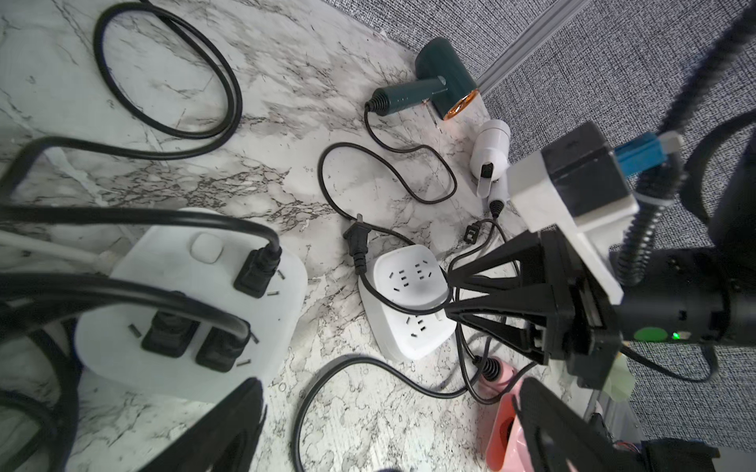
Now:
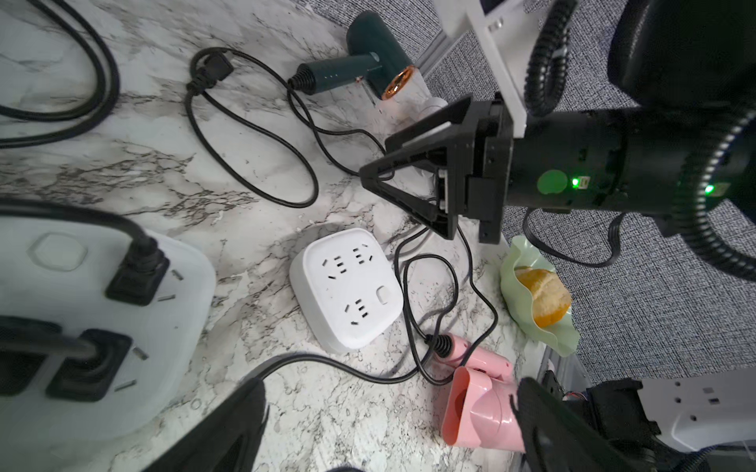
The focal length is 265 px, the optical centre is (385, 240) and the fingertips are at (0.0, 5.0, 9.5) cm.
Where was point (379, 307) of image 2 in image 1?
[435, 323]
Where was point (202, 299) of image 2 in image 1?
[297, 297]
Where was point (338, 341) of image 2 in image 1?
[398, 349]
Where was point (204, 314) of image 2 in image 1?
[298, 311]
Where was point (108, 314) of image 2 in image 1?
[234, 301]
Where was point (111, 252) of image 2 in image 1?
[240, 252]
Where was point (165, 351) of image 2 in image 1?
[270, 338]
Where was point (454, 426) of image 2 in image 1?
[499, 454]
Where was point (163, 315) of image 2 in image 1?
[270, 308]
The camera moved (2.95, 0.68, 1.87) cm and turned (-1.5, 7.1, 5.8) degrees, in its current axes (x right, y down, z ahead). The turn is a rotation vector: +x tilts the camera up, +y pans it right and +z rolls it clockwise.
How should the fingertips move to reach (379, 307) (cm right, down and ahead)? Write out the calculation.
In image 1: (435, 323)
Lens distortion: small
Without the rotation = (435, 323) rotated by (1.5, -7.1, -5.8) degrees = (409, 310)
Disparity in x = 409 - 379 = 30 px
Pixels from centre = 409 - 385 = 24 px
Depth = (focal length · move right - pixels from centre · move ahead) / disparity = (265 · 2.95 - 24 · 1.87) / 30 = (781.75 - 44.88) / 30 = 736.87 / 30 = 24.6 cm
Right of the camera ≈ -0.6 cm
Down from the camera ≈ 5.8 cm
From the fingertips = (right, down, depth) - fingertips = (-0.6, 5.8, 24.6) - (0.0, 5.0, 9.5) = (-0.6, 0.8, 15.1) cm
Between the fingers? no
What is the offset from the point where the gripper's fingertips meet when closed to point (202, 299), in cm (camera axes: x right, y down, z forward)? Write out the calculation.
In image 1: (297, 297)
Lens distortion: small
Without the rotation = (297, 297) rotated by (1.5, -7.1, -5.8) degrees = (266, 303)
Disparity in x = 266 - 202 = 64 px
Pixels from centre = 266 - 385 = -119 px
Depth = (focal length · move right - pixels from centre · move ahead) / disparity = (265 · 2.95 - (-119) · 1.87) / 64 = (781.75 - (-222.53)) / 64 = 1004.28 / 64 = 15.7 cm
Right of the camera ≈ -10.9 cm
Down from the camera ≈ 3.3 cm
From the fingertips = (right, down, depth) - fingertips = (-10.9, 3.3, 15.7) - (0.0, 5.0, 9.5) = (-10.9, -1.7, 6.2) cm
Between the fingers? no
